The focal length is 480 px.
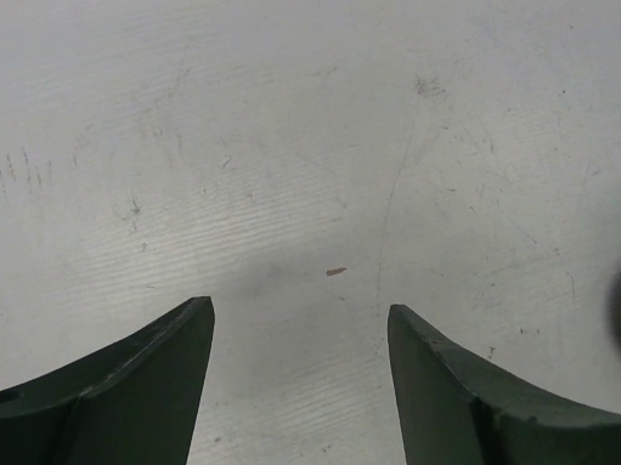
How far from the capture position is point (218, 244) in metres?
0.29

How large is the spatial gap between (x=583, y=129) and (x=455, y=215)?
0.11 metres

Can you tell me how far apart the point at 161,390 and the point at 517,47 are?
31.0 cm

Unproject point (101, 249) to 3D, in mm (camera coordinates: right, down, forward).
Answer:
(-122, 10, 279)

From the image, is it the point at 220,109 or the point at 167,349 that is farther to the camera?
the point at 220,109

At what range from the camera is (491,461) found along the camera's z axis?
60mm

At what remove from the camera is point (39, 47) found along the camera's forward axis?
0.28 meters

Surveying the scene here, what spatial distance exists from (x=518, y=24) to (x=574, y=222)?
0.13 m

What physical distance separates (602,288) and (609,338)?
3.4 cm

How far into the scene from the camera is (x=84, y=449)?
69 millimetres

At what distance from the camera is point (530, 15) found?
0.32 meters

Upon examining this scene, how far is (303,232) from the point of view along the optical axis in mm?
292

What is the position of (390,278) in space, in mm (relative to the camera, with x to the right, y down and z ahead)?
(50, 29, 296)

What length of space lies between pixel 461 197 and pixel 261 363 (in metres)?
0.16

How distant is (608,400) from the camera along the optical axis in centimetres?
30.7

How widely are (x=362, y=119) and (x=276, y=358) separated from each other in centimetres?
15.6

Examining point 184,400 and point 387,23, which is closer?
point 184,400

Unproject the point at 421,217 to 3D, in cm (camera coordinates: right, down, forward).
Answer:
(6.9, -0.9, 30.0)

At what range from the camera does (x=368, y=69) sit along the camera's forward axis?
0.990ft

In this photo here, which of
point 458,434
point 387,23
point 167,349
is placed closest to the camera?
point 458,434

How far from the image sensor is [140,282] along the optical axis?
0.28m

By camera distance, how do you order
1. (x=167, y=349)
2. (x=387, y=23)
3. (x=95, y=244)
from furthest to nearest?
1. (x=387, y=23)
2. (x=95, y=244)
3. (x=167, y=349)

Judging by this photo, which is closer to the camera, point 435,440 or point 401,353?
point 435,440
